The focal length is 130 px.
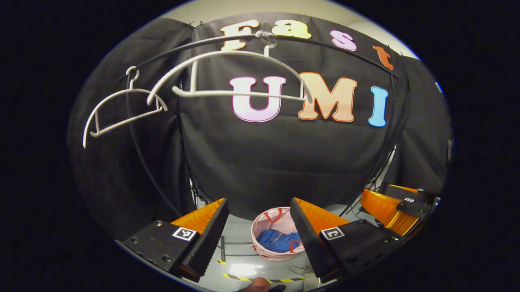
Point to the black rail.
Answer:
[337, 46]

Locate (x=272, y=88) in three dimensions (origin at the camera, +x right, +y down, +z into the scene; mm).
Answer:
(55, -321, 554)

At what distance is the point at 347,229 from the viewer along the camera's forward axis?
0.190 ft

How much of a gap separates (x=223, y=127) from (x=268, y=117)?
0.242 meters

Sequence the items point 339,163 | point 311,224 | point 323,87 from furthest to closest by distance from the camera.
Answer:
1. point 339,163
2. point 323,87
3. point 311,224

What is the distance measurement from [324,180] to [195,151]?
0.846 m

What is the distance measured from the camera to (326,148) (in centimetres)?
64.7

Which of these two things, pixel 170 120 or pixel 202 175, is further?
pixel 202 175

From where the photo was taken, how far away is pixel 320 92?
510 millimetres

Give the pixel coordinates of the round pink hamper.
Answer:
(260, 223)

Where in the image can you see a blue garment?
(279, 240)

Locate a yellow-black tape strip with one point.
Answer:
[244, 279]

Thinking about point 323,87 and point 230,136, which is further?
point 230,136

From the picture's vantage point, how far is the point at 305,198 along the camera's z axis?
0.822 metres

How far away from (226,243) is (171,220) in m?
0.449

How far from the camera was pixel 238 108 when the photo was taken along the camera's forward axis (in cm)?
61.3

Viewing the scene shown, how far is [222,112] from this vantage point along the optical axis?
0.631 m

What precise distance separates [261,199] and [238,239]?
0.435 m

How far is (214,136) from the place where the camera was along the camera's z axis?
685mm

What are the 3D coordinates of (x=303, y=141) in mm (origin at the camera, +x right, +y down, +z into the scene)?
(217, -40, 637)

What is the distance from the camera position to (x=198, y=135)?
0.695m
